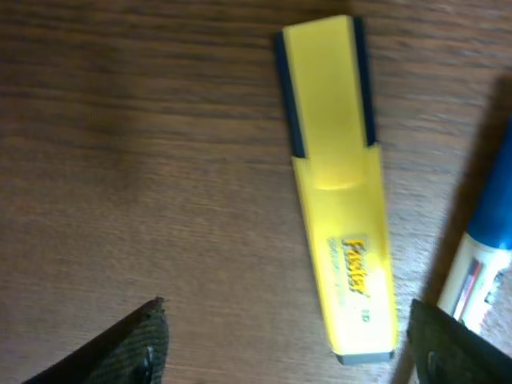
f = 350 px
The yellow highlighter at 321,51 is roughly twenty-four millimetres across.
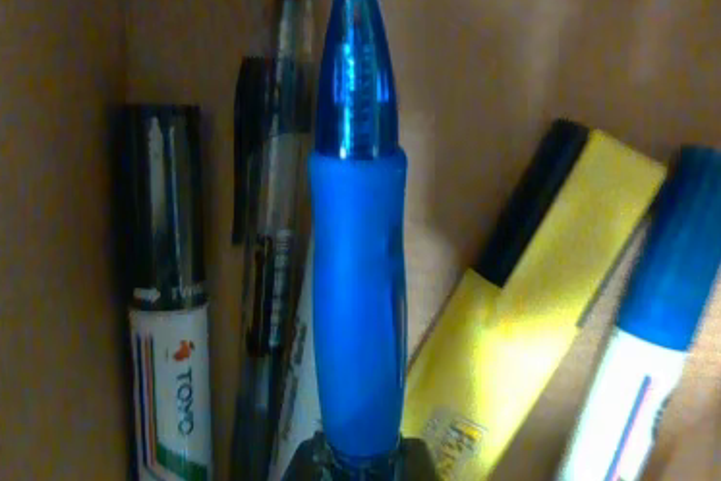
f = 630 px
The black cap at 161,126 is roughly thirteen millimetres across.
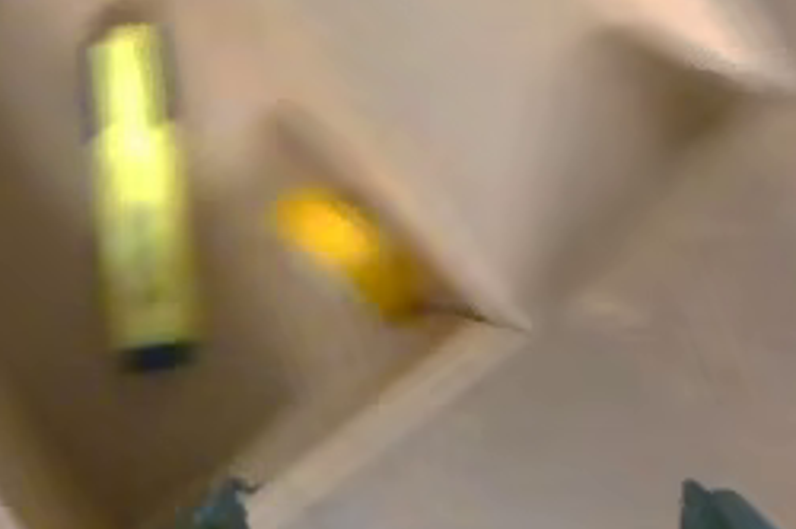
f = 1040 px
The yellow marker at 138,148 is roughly thirty-one millimetres across.
